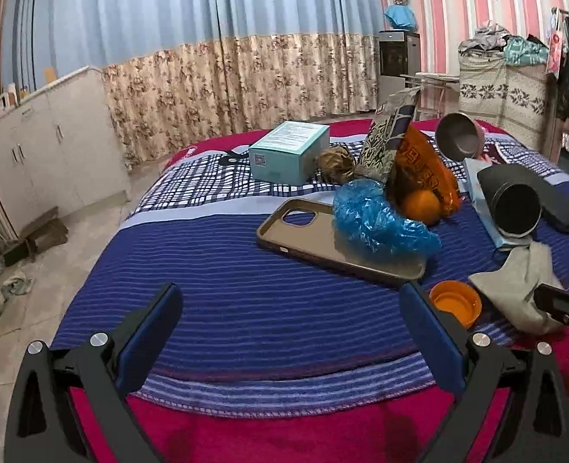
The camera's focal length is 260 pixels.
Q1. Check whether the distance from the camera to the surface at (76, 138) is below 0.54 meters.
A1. no

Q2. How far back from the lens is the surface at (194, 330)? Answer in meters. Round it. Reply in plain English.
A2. Along the camera's viewing axis, the surface at (194, 330) is 0.17 meters out.

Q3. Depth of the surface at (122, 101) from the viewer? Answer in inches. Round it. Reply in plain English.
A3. The surface at (122, 101) has a depth from the camera of 63 inches.

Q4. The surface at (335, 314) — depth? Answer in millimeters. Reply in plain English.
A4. From the viewpoint of this photo, the surface at (335, 314) is 168 millimeters away.

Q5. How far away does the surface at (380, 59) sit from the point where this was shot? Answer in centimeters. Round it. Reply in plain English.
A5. Seen from the camera, the surface at (380, 59) lies at a depth of 227 centimeters.

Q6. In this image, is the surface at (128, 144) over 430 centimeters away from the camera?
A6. no

